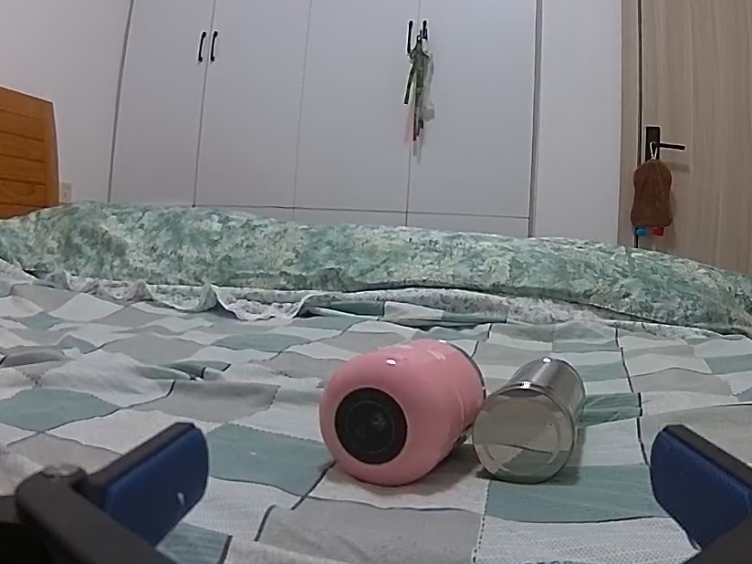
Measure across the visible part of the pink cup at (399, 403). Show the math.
True span: about 7.8 cm
Endpoints: (366, 353), (439, 462)
Apparent span = sqrt((439 - 366)^2 + (462 - 353)^2) = 131 px
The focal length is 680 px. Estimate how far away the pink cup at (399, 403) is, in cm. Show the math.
Depth = focal length * true span / apparent span = 680 * 7.8 / 131 = 40.5 cm
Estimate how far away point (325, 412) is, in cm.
40.3
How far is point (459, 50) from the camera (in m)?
2.40
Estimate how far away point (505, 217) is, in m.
2.38
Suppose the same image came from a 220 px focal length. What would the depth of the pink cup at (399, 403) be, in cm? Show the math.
Depth = focal length * true span / apparent span = 220 * 7.8 / 131 = 13.1 cm
